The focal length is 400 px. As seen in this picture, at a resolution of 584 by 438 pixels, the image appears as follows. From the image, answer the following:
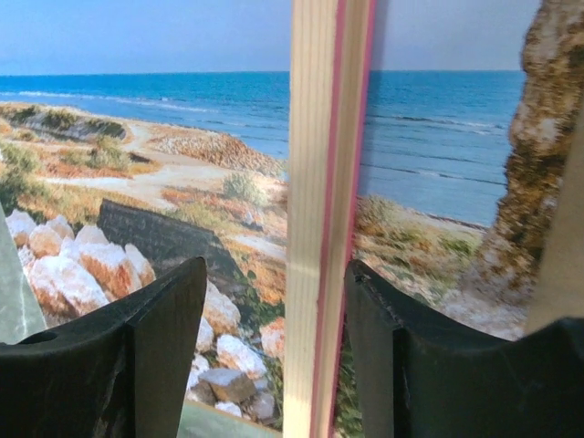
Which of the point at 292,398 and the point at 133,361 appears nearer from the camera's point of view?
the point at 133,361

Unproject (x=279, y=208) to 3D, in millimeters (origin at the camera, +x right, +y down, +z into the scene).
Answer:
(-5, -5, 171)

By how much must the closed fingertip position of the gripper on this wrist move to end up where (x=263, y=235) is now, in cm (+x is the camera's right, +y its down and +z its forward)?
(-0.7, -1.0, 3.2)

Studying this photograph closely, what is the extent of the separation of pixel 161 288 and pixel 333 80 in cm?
8.4

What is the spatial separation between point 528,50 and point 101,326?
132mm

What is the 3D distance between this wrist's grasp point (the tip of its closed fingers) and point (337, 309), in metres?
0.040

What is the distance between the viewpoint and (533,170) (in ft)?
0.405

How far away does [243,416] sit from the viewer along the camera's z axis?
244 mm

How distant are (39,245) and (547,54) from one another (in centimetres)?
29.0

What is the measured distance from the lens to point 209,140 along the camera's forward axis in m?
0.173

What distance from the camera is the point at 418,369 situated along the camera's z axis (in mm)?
64

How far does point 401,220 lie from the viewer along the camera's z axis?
149 mm

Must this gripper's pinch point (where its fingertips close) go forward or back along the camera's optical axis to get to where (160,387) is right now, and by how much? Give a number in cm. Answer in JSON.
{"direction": "back", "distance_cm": 5.2}

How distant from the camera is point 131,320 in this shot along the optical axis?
0.279ft

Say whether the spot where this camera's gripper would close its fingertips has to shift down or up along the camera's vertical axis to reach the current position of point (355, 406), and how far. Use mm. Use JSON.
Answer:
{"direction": "down", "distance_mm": 76}

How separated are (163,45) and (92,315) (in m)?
0.119

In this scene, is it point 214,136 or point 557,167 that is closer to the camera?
point 557,167

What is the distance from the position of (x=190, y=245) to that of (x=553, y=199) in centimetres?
15.8

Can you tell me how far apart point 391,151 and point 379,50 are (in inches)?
1.33

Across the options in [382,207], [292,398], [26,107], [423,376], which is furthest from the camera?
[26,107]

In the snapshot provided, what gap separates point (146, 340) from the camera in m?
0.087

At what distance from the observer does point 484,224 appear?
0.136 metres

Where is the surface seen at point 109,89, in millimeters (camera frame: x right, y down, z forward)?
(-86, -61, 185)

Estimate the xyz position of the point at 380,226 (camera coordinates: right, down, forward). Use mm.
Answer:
(34, 3, 154)

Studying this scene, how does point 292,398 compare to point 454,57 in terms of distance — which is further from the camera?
point 292,398

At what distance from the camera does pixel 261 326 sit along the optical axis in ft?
0.674

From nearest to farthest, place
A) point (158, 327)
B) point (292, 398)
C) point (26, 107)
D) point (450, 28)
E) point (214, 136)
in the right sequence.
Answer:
point (158, 327), point (450, 28), point (214, 136), point (292, 398), point (26, 107)
